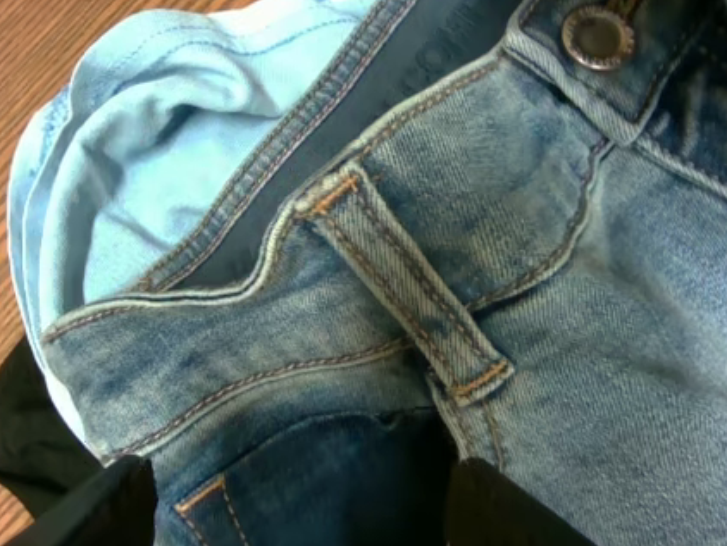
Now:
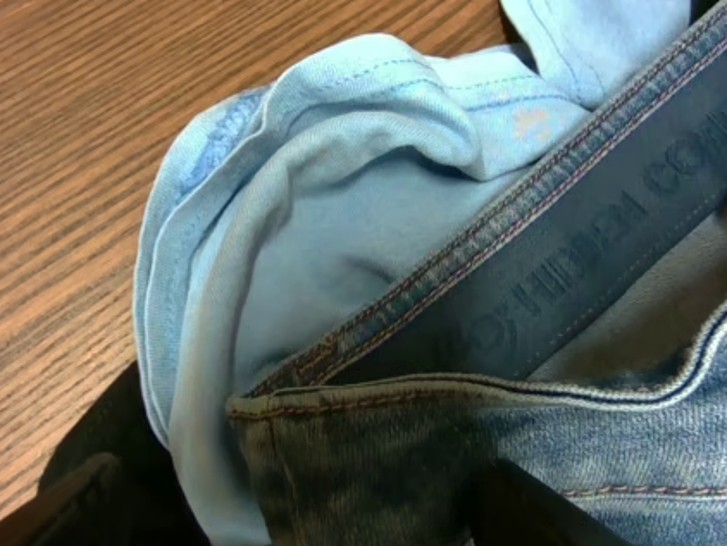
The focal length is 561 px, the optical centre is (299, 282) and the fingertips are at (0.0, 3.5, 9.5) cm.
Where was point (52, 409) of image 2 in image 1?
out of view
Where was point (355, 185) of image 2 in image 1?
[169, 143]
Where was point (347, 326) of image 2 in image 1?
[159, 265]
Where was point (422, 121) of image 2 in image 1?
[198, 78]
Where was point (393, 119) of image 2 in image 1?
[167, 84]
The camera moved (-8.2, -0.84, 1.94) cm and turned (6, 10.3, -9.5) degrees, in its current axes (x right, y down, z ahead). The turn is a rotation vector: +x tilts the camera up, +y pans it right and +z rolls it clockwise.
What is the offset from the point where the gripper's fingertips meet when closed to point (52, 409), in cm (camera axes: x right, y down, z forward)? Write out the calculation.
Match in image 1: out of view, so can't triangulate
Estimated depth ≈ 15.4 cm
Right of the camera = (x - centre x) * depth / focal length = (52 - 299) * 15.4 / 561 = -6.8 cm
Down from the camera = (y - centre y) * depth / focal length = (409 - 282) * 15.4 / 561 = 3.5 cm
Offset = (right, down, depth) - fingertips = (-6.8, 3.5, 15.4) - (0.0, 3.5, 9.5) = (-6.8, 0.0, 5.9) cm
Would the fingertips close on that exact spot? no
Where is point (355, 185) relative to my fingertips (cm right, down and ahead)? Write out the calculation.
Match in image 1: (169, 143)
Lens distortion: small
With the camera's turn undone = (169, 143) rotated by (-6, -10.3, 9.5) degrees = (83, 169)
Parallax in x = 83 - 355 = -272 px
Pixels from centre = 83 - 299 = -216 px
Depth = (focal length * move right - pixels from centre * move ahead) / parallax = (561 * (-8.2) - (-216) * 1.94) / (-272) = (-4600.2 - (-419.04)) / (-272) = -4181.16 / (-272) = 15.4 cm
Right of the camera = (x - centre x) * depth / focal length = (355 - 299) * 15.4 / 561 = 1.5 cm
Down from the camera = (y - centre y) * depth / focal length = (185 - 282) * 15.4 / 561 = -2.7 cm
Offset = (right, down, depth) - fingertips = (1.5, -2.7, 15.4) - (0.0, 3.5, 9.5) = (1.5, -6.2, 5.9) cm
Would the fingertips close on that exact spot? no
